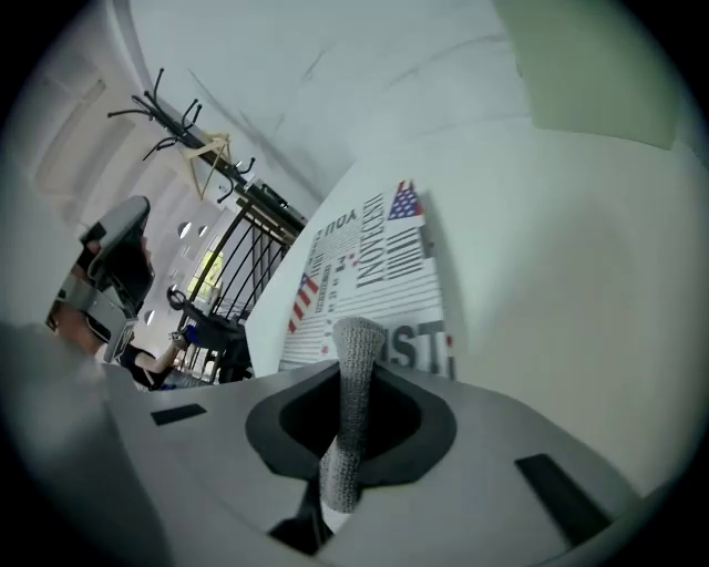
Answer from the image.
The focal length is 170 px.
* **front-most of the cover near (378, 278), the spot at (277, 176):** the cover near (378, 278)
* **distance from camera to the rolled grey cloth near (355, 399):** 83 mm
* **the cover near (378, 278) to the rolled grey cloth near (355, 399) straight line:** 90 mm
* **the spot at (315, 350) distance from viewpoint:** 145 mm
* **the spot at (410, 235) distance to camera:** 137 mm
